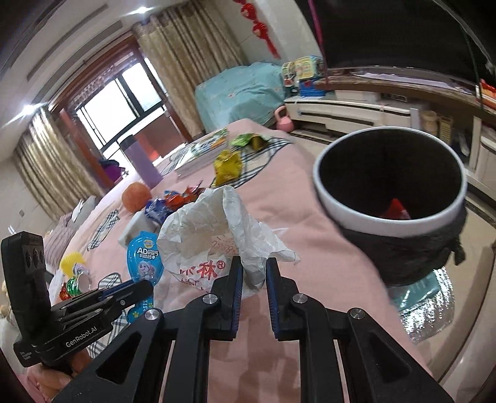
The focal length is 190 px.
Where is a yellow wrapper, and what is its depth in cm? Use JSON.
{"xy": [228, 164], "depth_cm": 32.9}
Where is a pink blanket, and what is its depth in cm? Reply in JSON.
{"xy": [255, 367], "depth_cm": 11.7}
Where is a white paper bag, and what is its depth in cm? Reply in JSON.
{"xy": [200, 238], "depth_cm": 12.8}
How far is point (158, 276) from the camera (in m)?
0.18
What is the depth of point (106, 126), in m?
2.83
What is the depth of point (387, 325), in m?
0.10
